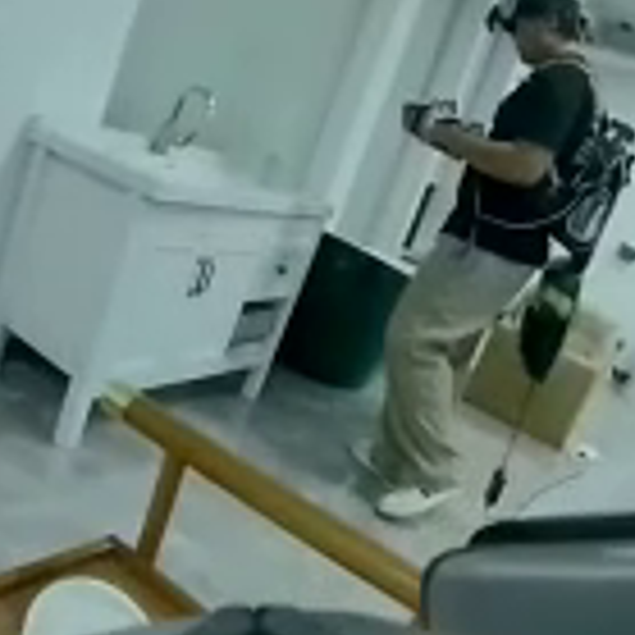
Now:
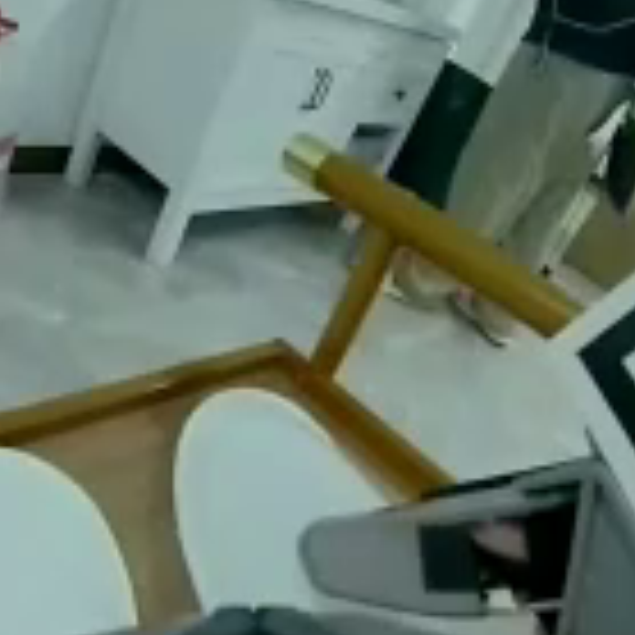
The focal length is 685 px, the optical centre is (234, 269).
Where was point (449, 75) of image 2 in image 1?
[328, 247]
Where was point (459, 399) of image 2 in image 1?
hidden
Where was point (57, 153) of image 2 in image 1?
out of view
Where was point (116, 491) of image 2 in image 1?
out of view
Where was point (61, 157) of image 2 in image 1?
out of view
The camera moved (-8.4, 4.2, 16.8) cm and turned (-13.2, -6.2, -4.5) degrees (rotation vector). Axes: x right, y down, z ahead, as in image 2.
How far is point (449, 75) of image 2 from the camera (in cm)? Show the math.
Match in image 1: (328, 247)
Lens distortion: too large to triangulate
Estimated depth ~ 236.9 cm
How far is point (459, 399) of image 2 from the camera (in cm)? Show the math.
Match in image 1: hidden, so can't triangulate
Estimated depth ~ 182.4 cm
